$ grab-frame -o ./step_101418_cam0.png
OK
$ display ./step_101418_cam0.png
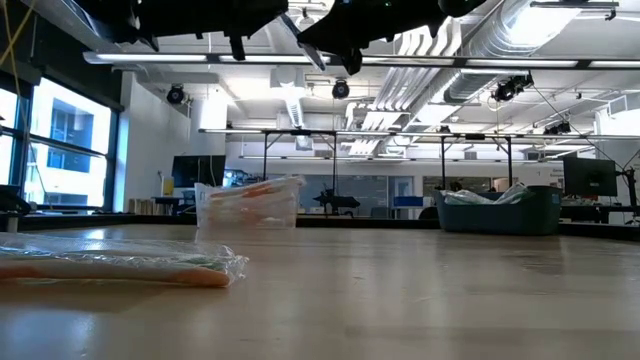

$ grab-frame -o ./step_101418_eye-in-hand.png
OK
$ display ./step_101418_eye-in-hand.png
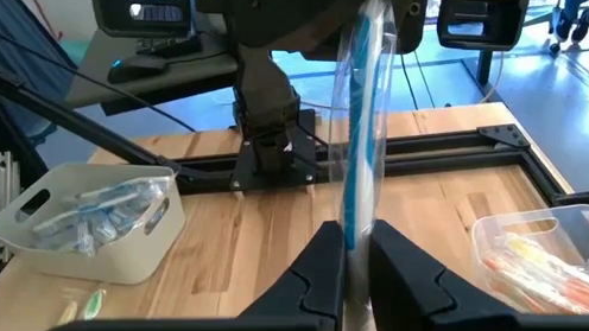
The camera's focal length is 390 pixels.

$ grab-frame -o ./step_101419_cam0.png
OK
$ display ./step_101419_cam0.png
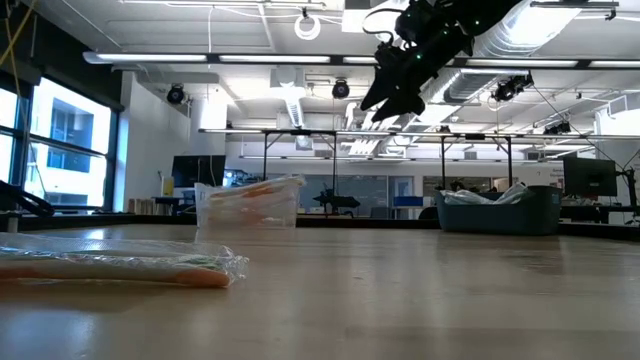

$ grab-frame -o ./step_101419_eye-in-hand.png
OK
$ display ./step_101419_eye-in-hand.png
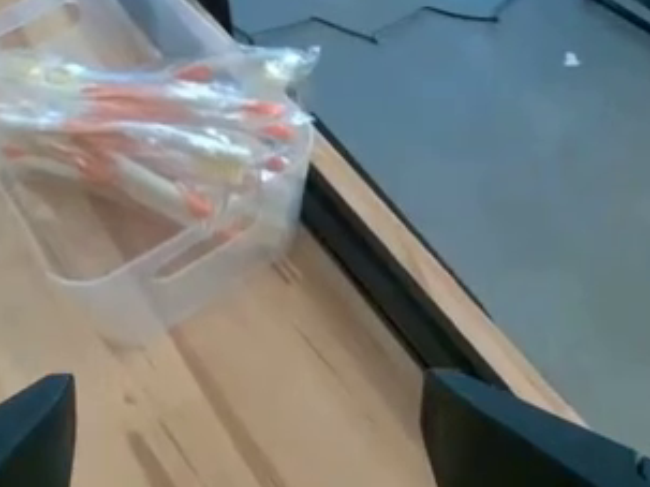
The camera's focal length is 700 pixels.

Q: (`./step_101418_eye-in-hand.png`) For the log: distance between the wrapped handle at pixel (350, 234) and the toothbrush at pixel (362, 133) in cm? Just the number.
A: 2.4
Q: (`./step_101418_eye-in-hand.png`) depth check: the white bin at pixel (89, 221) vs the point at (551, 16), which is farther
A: point at (551, 16)
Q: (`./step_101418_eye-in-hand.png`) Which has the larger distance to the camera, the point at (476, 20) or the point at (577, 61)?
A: point at (577, 61)
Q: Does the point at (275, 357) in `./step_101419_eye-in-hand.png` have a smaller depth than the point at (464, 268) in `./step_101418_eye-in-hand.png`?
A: Yep.
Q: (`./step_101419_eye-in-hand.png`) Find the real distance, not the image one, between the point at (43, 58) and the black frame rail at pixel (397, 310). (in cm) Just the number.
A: 23.4
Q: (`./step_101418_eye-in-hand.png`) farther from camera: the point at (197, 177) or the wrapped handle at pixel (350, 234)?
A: point at (197, 177)
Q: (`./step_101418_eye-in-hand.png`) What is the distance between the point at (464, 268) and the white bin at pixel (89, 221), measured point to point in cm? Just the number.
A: 44.0
